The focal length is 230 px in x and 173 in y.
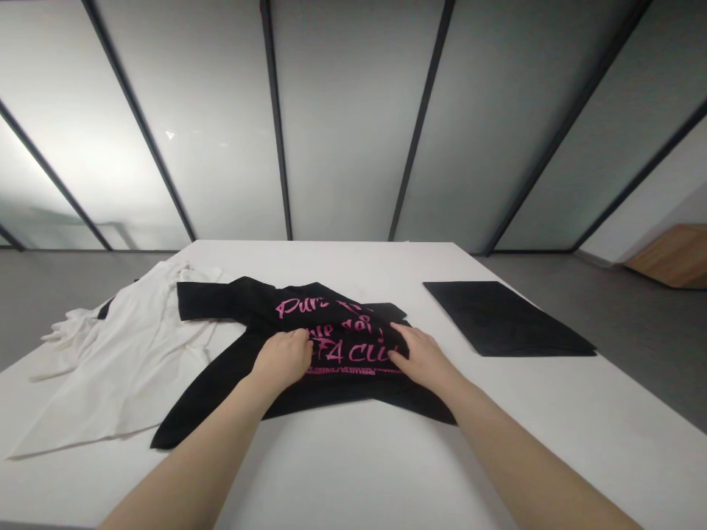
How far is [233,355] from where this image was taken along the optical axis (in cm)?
43.3

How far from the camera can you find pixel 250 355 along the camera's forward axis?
0.432m

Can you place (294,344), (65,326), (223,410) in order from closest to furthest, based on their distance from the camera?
(223,410) < (294,344) < (65,326)

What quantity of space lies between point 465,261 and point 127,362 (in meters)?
1.081

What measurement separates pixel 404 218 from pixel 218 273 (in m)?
1.962

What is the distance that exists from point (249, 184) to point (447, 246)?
1.734m

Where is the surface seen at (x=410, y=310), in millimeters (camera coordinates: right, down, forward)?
(146, 159, 639)

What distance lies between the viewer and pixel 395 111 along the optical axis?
162.5 cm

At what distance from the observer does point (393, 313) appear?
60.9 cm

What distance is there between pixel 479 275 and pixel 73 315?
120.5cm

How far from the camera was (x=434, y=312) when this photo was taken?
2.086 ft

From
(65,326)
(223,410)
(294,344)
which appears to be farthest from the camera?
(65,326)

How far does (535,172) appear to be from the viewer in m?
2.153

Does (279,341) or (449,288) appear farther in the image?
(449,288)

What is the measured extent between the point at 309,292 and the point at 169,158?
6.874 ft

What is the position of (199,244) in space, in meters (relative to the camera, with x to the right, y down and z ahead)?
(-0.688, -0.120, 0.926)

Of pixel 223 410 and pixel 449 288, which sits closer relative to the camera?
pixel 223 410

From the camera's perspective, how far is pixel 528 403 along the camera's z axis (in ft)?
1.478

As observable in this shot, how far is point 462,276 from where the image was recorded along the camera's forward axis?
2.771 feet

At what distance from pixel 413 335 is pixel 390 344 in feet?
0.266

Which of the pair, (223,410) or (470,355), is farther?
(470,355)

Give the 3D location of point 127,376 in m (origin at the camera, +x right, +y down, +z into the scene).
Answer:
(-0.428, 0.282, 0.368)

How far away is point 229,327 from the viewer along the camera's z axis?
1.672 feet
